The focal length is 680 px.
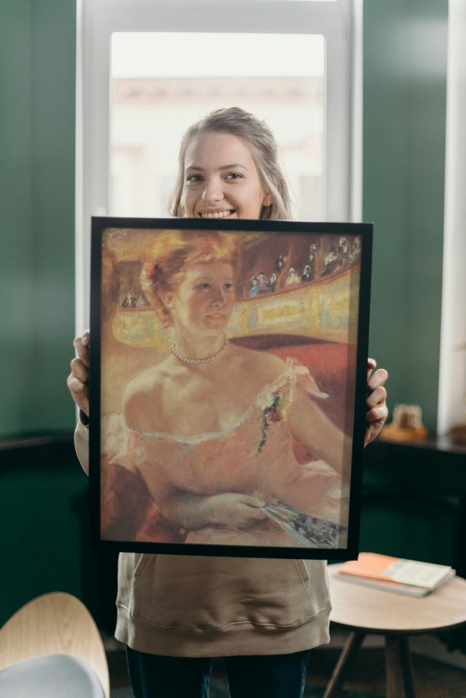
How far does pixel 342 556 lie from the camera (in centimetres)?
98

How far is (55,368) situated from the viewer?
2.62 metres

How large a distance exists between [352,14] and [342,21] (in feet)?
0.14

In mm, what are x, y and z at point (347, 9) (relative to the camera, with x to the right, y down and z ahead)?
(437, -1296, 2594)

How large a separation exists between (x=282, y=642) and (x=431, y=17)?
7.71 feet

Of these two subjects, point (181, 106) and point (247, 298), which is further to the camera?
point (181, 106)

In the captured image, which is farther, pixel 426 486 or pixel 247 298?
pixel 426 486

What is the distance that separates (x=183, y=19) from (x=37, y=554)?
211cm

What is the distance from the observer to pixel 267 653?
1.05m

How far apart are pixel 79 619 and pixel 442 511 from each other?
1.88 m

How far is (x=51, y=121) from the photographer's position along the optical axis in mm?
2559

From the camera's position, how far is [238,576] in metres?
1.08

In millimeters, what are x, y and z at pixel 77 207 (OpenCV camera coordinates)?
(-595, -540, 2598)

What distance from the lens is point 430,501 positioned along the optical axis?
2.45 m

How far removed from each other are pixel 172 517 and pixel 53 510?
1.74m

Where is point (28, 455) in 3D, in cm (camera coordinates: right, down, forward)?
(-73, 38, 244)

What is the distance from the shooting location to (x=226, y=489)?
99cm

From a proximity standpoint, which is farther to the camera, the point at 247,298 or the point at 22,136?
the point at 22,136

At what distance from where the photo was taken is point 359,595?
1.84 metres

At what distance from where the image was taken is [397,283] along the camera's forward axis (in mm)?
2666

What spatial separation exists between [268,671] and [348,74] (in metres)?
2.26
